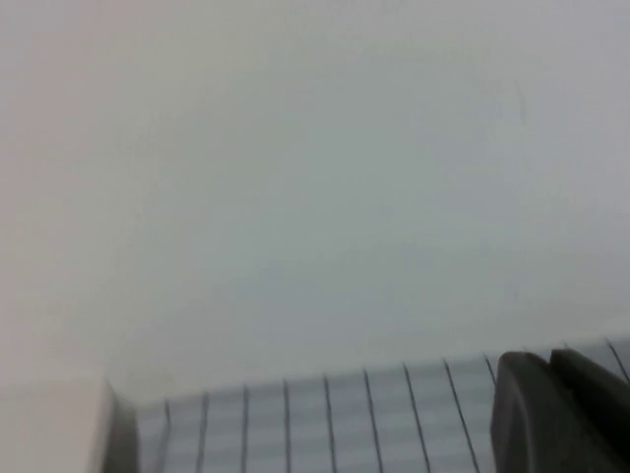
- Camera distance of the spot at pixel <364, 324> (meters)? Digits only.
= 0.72
- Quick check: how far is the spot at pixel <243, 173> from the spot at pixel <390, 153> (meters)? Digits only.
= 0.14
- Check the photo: how much farther is the spot at pixel <109, 305> than the spot at pixel <390, 153> (meters)? Digits only.
= 0.10
- Can you see whether the spot at pixel <243, 173> or the spot at pixel <554, 283> is farther from the camera?
= spot at pixel <554, 283>
- The spot at pixel <554, 283> and the spot at pixel <173, 411>: distance (meters)? Digits only.
= 0.49
- The spot at pixel <173, 411>: more than 0.3 m from the lens or not? Yes or no?
= yes
- Give me the depth of the spot at pixel <297, 343>. Report lengths in meters. Digits only.
= 0.73
